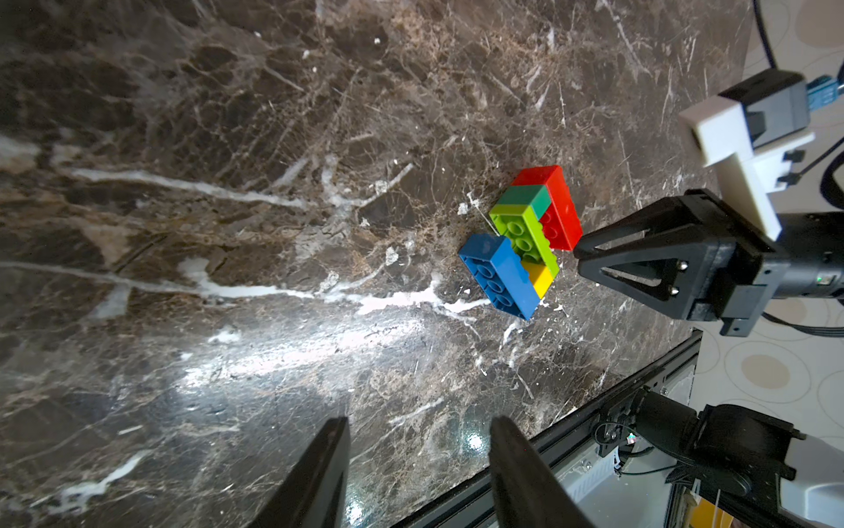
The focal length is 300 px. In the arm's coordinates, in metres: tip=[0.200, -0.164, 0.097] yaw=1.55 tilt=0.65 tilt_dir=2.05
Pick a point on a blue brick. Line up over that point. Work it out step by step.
Blue brick: at (490, 259)
Spot straight below the gripper: (331, 333)
Offset right in the picture ≈ 0.094 m
Offset up in the picture ≈ 0.036 m
Picture right, in the arm's axes = (cos(yaw), sin(yaw)) = (cos(1.55), sin(1.55)) = (0.021, 1.000)
Picture up, in the arm's axes = (-sin(yaw), cos(yaw)) = (-1.000, 0.021)
Move = offset right * picture right + offset up * picture up = 0.094 * (0.021, 1.000) + 0.036 * (-1.000, 0.021) = (-0.034, 0.095) m
Target = tip + move = (0.200, -0.164) + (-0.034, 0.095) = (0.166, -0.069) m
Distance to move = sqrt((-0.034)^2 + 0.095^2) = 0.101 m
Lined up to begin with (within 0.02 m)? 0.101 >= 0.02, so no
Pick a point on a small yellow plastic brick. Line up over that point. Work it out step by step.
Small yellow plastic brick: at (537, 270)
Spot straight below the gripper: (331, 333)
Offset right in the picture ≈ 0.149 m
Offset up in the picture ≈ 0.023 m
Picture right, in the arm's axes = (cos(yaw), sin(yaw)) = (cos(1.55), sin(1.55)) = (0.021, 1.000)
Picture up, in the arm's axes = (-sin(yaw), cos(yaw)) = (-1.000, 0.021)
Move = offset right * picture right + offset up * picture up = 0.149 * (0.021, 1.000) + 0.023 * (-1.000, 0.021) = (-0.020, 0.149) m
Target = tip + move = (0.200, -0.164) + (-0.020, 0.149) = (0.180, -0.015) m
Distance to move = sqrt((-0.020)^2 + 0.149^2) = 0.150 m
Lined up to begin with (within 0.02 m)? 0.150 >= 0.02, so no
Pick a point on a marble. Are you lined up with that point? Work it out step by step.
Marble: at (259, 162)
Spot straight below the gripper: (331, 333)
Offset right in the picture ≈ -0.030 m
Offset up in the picture ≈ 0.086 m
Picture right, in the arm's axes = (cos(yaw), sin(yaw)) = (cos(1.55), sin(1.55)) = (0.021, 1.000)
Picture up, in the arm's axes = (-sin(yaw), cos(yaw)) = (-1.000, 0.021)
Move = offset right * picture right + offset up * picture up = -0.030 * (0.021, 1.000) + 0.086 * (-1.000, 0.021) = (-0.087, -0.028) m
Target = tip + move = (0.200, -0.164) + (-0.087, -0.028) = (0.113, -0.192) m
Distance to move = sqrt((-0.087)^2 + (-0.028)^2) = 0.091 m
Lined up (within 0.02 m)? 0.091 >= 0.02, so no
